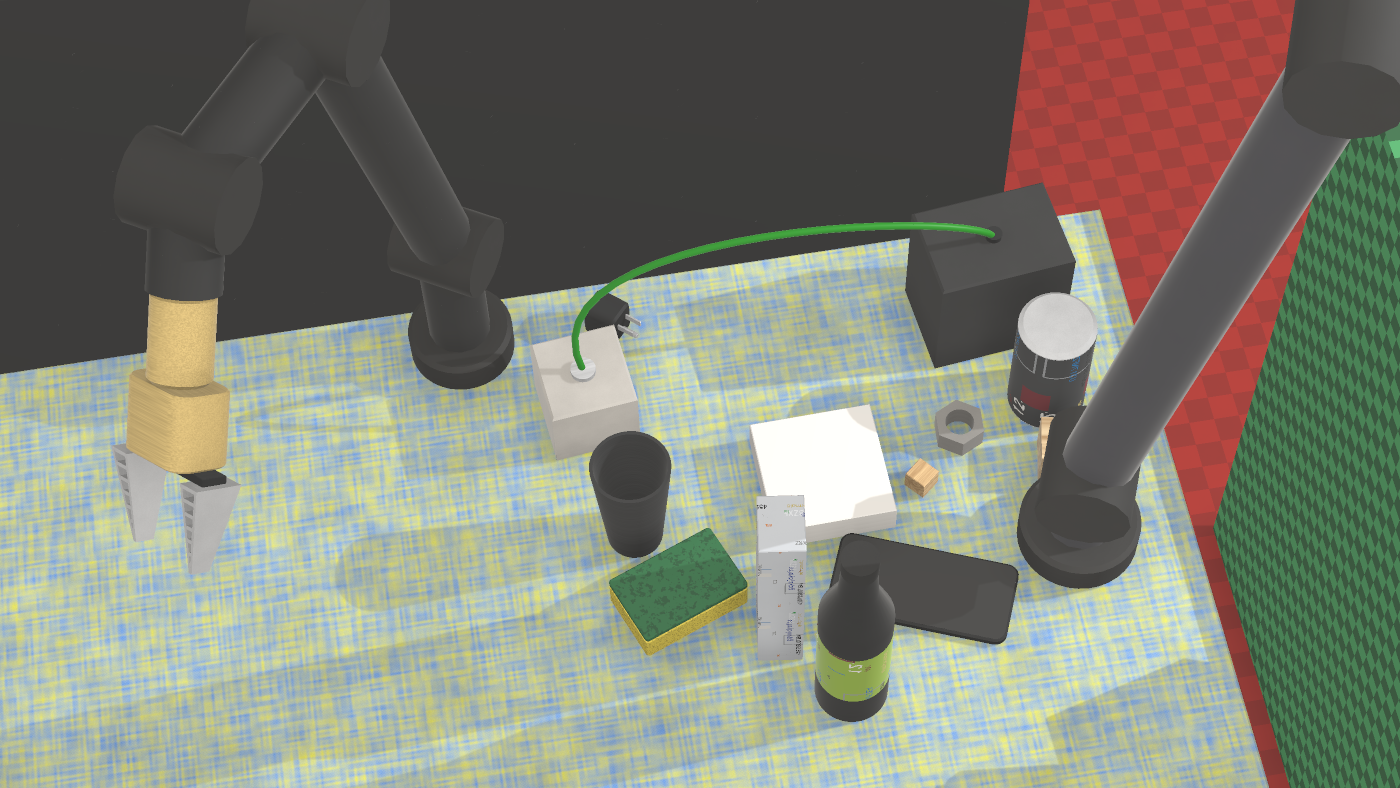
- Could you estimate how far the box near x=827, y=470 is from the camera?
- 7.7 feet
- 4 feet — is the spot at x=123, y=523 closer than that to the camera? Return a boolean.
- False
- is the bottle near x=854, y=638 behind the spot at x=816, y=95 depth-wise
Return a boolean.
- False
- What's the z-distance of the spot at x=349, y=61 from the camera?
- 6.2 feet
- Estimate how far from the lens the sponge near x=678, y=591 is.
- 7.5 feet
- What distance separates the spot at x=217, y=207 from the camera?
- 6.0 feet
- How far away does the phone near x=943, y=589 sit from the point where this was shot?
- 7.6 feet
